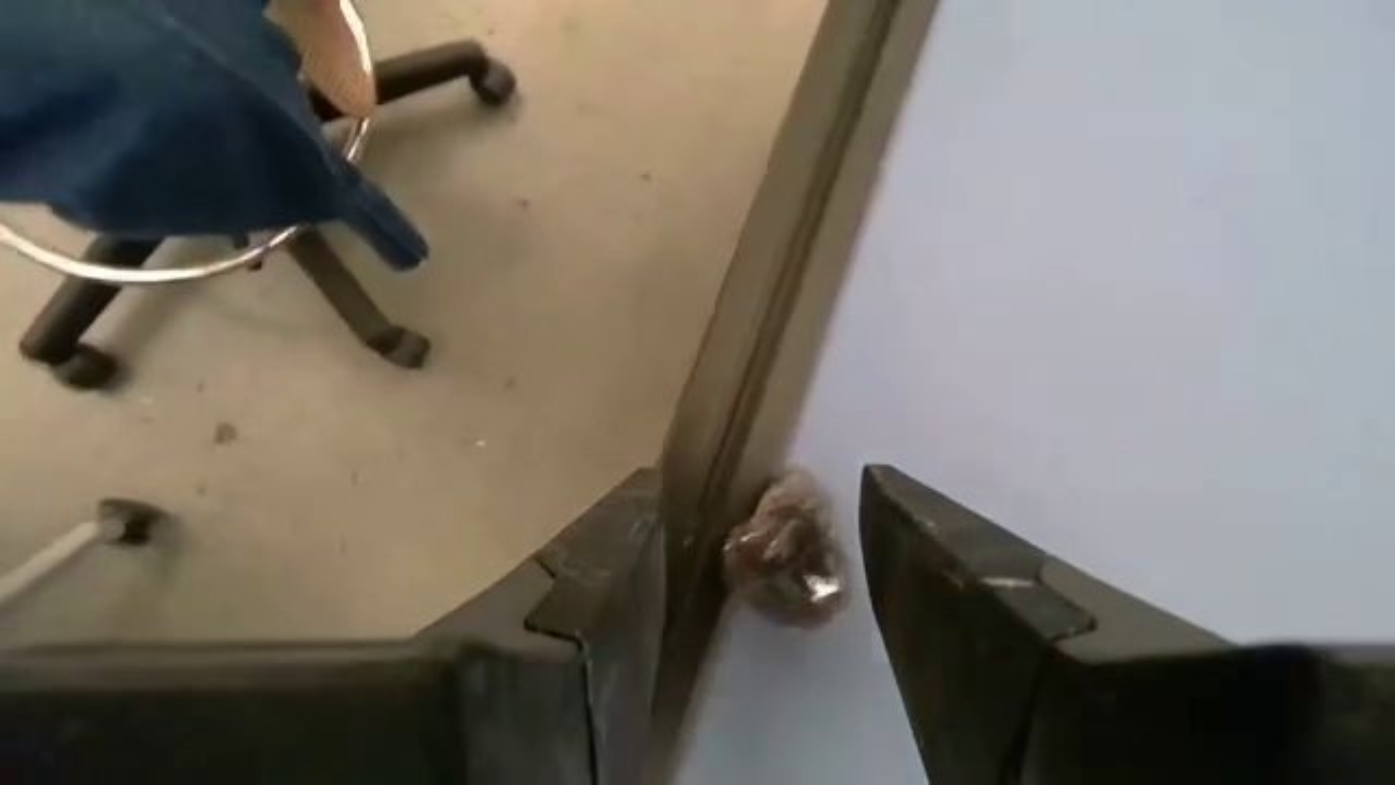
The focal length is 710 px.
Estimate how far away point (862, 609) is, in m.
0.13
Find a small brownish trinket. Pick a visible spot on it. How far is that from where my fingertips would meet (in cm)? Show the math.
Where the fingertips would meet: at (758, 513), depth ~ 10.9 cm
Small brownish trinket: at (787, 554), depth ~ 12.2 cm
Forward = object depth - fingertip depth = 12.2 - 10.9 = 1.3 cm
Right of the fingertips ~ 0.6 cm
Down from the fingertips ~ 1.0 cm
Total distance = sqrt(forward**2 + right**2 + down**2) = sqrt(1.3**2 + 0.6**2 + 1.0**2) = 1.7 cm
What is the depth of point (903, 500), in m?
0.09
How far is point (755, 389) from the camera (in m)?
0.13
